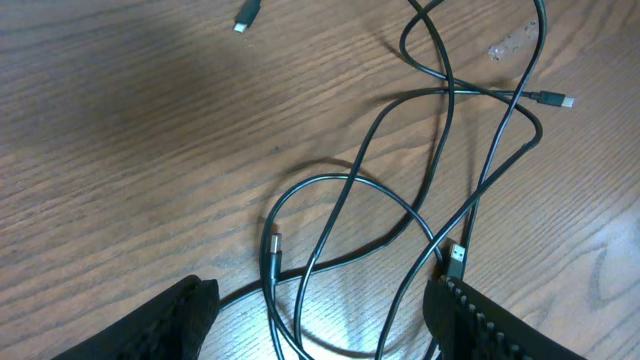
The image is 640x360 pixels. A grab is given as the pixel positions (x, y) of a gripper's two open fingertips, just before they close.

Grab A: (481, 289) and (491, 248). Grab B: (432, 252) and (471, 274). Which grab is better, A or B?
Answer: B

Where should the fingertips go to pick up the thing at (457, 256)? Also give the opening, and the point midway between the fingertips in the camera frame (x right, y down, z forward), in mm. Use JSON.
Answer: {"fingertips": [[445, 279], [454, 236]], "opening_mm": 37, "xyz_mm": [108, 65, 273]}

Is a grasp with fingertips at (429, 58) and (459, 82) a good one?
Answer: No

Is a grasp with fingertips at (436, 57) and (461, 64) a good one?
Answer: No

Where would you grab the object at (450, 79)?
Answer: [[434, 101], [459, 107]]

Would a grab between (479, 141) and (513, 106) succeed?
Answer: No

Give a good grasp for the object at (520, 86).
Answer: [[483, 121], [509, 130]]

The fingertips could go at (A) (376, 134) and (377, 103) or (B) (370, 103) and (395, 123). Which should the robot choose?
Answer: B

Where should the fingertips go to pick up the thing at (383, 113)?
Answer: [[354, 119], [379, 141]]

